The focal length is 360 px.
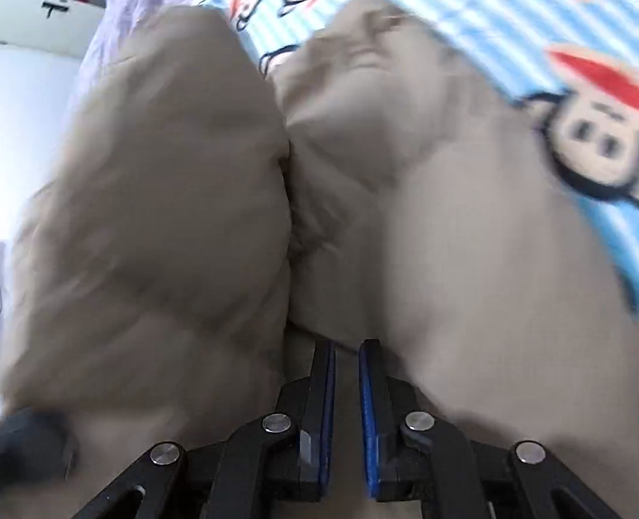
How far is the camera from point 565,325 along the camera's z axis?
0.287 feet

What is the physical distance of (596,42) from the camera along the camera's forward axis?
0.106m

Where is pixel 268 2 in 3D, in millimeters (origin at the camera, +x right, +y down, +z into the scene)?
(-53, -245, 281)

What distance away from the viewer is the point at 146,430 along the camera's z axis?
8.0cm

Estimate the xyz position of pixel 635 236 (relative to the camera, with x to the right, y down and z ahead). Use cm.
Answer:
(12.3, -0.9, 10.2)

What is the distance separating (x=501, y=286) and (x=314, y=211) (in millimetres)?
73

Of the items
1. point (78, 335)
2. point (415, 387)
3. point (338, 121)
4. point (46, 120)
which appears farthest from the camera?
point (46, 120)

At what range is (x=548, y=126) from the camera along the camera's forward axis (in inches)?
4.96

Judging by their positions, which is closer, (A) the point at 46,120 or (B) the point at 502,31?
(B) the point at 502,31

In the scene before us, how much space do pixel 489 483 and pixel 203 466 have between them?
6.1 cm

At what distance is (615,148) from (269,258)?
0.144 meters

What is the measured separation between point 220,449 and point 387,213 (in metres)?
0.090

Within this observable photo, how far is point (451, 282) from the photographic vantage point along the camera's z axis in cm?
10.4

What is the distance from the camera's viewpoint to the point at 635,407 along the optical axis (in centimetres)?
7.4

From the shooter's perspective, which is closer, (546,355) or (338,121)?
(546,355)

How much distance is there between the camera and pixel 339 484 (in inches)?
3.99

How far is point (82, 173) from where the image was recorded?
8.0 centimetres

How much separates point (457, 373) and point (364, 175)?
0.249 ft

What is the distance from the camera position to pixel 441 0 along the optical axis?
0.535 feet

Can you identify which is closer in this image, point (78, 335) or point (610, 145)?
point (78, 335)

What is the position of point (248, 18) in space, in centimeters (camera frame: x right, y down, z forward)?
(-7.4, -23.9, 29.9)

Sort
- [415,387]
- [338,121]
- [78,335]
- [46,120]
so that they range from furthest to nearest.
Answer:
1. [46,120]
2. [338,121]
3. [415,387]
4. [78,335]

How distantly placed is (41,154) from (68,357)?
2419mm
